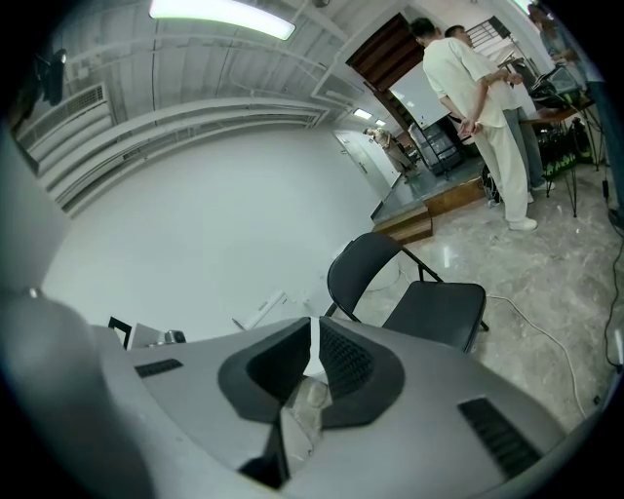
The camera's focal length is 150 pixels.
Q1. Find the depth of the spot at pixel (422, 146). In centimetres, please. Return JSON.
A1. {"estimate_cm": 209.4}

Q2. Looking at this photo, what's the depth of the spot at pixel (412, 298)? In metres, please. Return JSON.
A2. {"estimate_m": 0.642}

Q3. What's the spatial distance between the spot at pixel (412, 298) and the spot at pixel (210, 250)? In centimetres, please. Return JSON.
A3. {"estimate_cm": 148.7}

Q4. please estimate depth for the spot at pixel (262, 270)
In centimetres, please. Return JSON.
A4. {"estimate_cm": 134.7}

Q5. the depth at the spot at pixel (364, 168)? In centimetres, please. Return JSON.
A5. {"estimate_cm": 321.7}

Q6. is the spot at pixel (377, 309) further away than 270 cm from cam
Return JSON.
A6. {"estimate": false}

